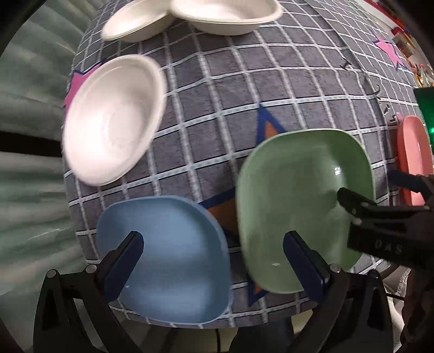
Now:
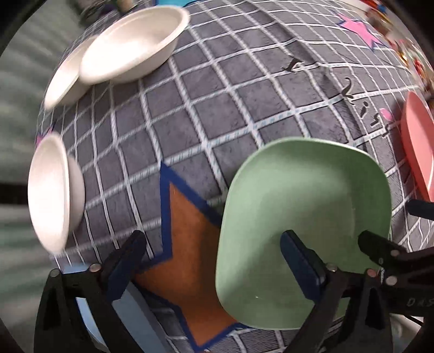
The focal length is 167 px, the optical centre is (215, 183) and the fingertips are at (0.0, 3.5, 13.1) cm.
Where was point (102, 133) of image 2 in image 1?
[185, 70]
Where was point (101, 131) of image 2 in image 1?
[183, 68]
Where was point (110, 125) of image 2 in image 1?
[198, 64]
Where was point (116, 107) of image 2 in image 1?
[205, 52]
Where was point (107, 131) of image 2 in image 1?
[193, 68]
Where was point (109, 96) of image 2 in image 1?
[193, 41]
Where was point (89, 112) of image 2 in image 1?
[161, 52]
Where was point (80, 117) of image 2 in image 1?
[149, 54]
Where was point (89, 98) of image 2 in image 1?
[160, 40]
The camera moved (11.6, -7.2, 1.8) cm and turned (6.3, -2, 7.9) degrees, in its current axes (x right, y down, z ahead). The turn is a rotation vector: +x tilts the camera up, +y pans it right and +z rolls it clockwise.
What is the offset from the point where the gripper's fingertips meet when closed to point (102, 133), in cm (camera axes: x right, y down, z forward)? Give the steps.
Match in image 1: (185, 70)
Lens distortion: too large to triangulate
Depth ~ 14.0 cm
Right of the camera ~ -11.8 cm
Down from the camera ~ -5.2 cm
Offset = (right, down, depth) - fingertips = (-11.8, -5.2, 14.0) - (0.0, 3.5, 13.1) = (-11.8, -8.7, 0.9) cm
Between the fingers? no
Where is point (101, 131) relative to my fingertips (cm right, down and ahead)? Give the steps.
Match in image 1: (183, 68)
Lens distortion: too large to triangulate
Depth ~ 14.0 cm
Right of the camera ~ -12.0 cm
Down from the camera ~ -5.5 cm
Offset = (right, down, depth) - fingertips = (-12.0, -5.5, 14.0) - (0.0, 3.5, 13.1) = (-12.0, -9.0, 0.9) cm
Between the fingers? no
